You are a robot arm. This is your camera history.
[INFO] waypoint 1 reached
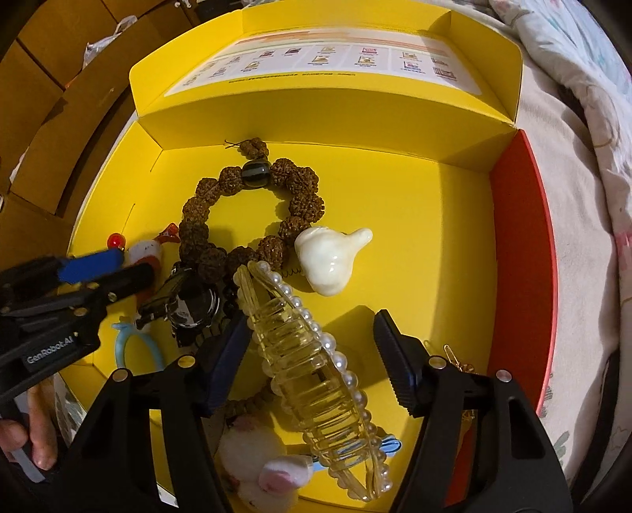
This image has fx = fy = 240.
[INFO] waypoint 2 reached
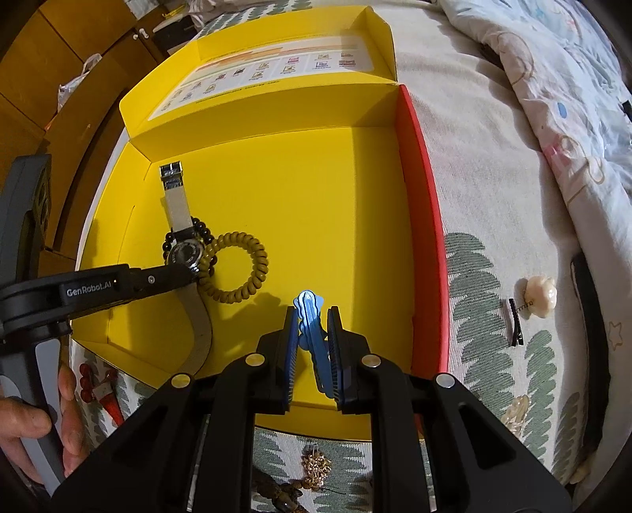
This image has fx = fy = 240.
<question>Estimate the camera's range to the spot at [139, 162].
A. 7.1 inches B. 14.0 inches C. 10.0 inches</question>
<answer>C.</answer>
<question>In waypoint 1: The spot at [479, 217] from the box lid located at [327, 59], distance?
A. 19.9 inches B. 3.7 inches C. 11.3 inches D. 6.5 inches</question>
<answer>D.</answer>
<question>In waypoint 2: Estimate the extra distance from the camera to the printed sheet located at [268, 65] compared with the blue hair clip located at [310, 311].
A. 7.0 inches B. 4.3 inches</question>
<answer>B.</answer>
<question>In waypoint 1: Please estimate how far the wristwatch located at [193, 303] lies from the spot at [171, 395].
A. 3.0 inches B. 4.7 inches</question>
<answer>A.</answer>
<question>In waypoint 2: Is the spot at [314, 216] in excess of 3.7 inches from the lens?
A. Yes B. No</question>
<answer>A.</answer>
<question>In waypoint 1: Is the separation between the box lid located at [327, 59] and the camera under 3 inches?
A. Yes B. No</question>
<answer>B.</answer>
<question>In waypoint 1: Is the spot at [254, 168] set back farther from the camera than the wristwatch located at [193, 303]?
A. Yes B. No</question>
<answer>A.</answer>
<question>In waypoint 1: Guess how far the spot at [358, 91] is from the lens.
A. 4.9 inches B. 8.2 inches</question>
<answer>A.</answer>
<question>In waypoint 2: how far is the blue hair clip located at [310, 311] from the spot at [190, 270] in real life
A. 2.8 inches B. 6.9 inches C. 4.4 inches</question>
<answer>C.</answer>
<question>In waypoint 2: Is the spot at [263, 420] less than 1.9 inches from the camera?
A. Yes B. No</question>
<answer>B.</answer>
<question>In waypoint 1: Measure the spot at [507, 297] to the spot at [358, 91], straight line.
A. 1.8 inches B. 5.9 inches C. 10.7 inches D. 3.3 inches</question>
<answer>B.</answer>
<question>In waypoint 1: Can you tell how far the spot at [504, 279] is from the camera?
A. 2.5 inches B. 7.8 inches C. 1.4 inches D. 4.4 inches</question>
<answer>D.</answer>
